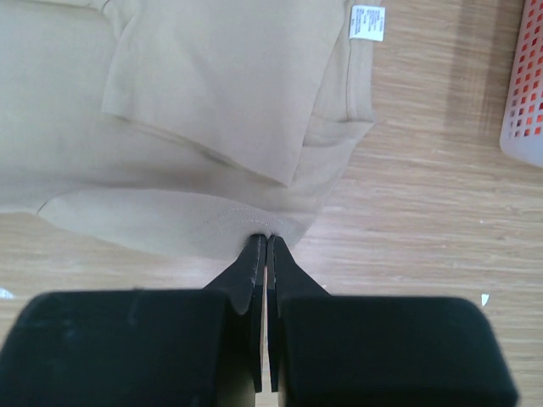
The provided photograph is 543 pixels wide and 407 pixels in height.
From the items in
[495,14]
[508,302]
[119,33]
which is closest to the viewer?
[119,33]

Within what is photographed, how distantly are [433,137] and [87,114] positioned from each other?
1.072 ft

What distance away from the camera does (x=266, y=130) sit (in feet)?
1.012

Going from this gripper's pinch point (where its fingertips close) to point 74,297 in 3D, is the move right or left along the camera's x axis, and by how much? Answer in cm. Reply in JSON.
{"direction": "left", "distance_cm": 1.8}

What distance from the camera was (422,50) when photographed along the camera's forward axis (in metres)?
0.322

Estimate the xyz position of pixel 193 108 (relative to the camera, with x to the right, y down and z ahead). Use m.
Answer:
(-0.070, -0.084, 0.296)

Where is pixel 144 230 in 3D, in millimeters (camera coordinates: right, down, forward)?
(-113, 24, 293)

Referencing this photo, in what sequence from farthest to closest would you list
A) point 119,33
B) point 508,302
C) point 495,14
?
point 508,302, point 495,14, point 119,33

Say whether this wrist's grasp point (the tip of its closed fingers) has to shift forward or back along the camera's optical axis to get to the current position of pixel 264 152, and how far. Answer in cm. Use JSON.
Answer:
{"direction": "forward", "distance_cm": 16.1}

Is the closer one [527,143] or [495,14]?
[527,143]

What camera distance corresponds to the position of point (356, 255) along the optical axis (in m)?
0.338

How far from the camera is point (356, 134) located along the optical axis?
321 millimetres

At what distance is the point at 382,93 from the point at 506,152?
14.2 centimetres

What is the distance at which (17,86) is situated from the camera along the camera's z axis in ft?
0.893

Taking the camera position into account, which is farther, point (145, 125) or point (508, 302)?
point (508, 302)

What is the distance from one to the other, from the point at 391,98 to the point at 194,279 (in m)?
0.258

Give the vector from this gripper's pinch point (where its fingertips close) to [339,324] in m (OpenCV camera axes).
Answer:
(0.009, -0.006, -0.117)

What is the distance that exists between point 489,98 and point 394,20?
0.129 metres

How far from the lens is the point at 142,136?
29.2 centimetres

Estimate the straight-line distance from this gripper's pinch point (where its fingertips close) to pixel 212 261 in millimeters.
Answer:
179

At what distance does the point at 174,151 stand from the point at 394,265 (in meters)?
0.247

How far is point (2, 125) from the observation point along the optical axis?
0.274m

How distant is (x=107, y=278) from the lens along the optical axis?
0.995 feet

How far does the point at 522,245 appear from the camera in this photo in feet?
1.205

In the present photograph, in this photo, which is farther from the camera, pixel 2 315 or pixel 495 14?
pixel 495 14

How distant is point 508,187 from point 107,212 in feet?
1.328

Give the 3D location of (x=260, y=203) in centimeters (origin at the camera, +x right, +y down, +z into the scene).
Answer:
(-1.1, 0.1, 31.5)
